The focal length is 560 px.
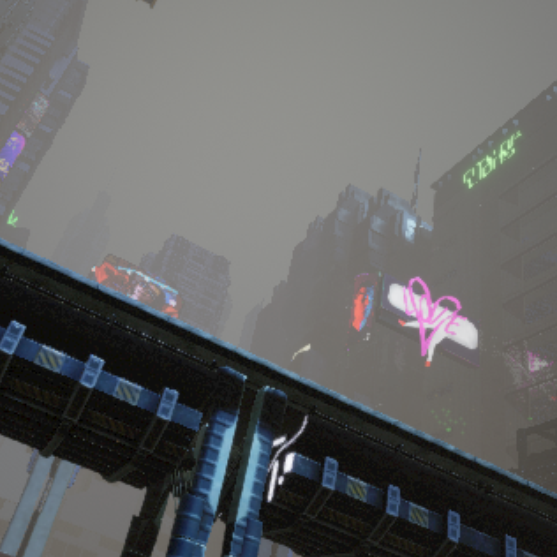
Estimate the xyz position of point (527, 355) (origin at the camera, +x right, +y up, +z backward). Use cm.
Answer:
(2550, -870, -6534)

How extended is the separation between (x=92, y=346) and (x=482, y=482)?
7.83 m

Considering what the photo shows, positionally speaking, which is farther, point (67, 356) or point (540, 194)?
point (540, 194)

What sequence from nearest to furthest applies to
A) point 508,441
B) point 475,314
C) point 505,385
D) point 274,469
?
point 274,469 < point 508,441 < point 505,385 < point 475,314

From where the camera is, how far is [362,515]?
10.1 m

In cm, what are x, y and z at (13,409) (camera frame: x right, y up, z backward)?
(-427, -212, -827)

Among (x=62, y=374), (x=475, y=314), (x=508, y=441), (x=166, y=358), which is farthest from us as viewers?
(x=475, y=314)

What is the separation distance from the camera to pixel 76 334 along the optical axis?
8.56 metres

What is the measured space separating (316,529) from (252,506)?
1.85 metres

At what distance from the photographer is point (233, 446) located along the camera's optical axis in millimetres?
12857

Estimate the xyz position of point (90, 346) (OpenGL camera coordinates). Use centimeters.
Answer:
(-307, -112, -868)

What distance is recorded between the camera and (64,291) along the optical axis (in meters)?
8.93

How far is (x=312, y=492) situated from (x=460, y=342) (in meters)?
63.3

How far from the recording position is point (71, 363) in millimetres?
8402

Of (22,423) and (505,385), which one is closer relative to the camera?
(22,423)

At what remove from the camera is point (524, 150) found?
83.3 m

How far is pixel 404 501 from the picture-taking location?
34.4 ft

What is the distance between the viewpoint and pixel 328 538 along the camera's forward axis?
414 inches

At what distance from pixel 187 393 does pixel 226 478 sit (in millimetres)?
2037

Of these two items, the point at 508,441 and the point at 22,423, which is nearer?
the point at 22,423

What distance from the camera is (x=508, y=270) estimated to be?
74680 mm

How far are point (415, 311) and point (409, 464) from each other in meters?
59.0

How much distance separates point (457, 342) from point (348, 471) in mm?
62090
